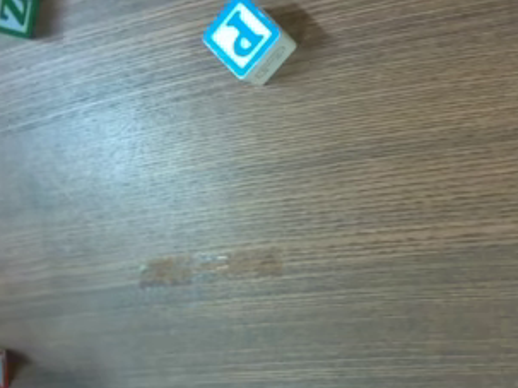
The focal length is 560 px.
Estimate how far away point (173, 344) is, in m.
0.331
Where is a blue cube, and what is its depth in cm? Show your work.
Location: (245, 38)
Endpoints: (218, 15), (277, 67)
Size in pixels = √((277 − 218)² + (67 − 15)²) = 79 px
Real size ≈ 3.8 cm
Depth = focal length × real size ÷ size in pixels = 560 × 3.8 ÷ 79 = 26.9 cm
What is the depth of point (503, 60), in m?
0.268
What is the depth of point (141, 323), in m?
0.334
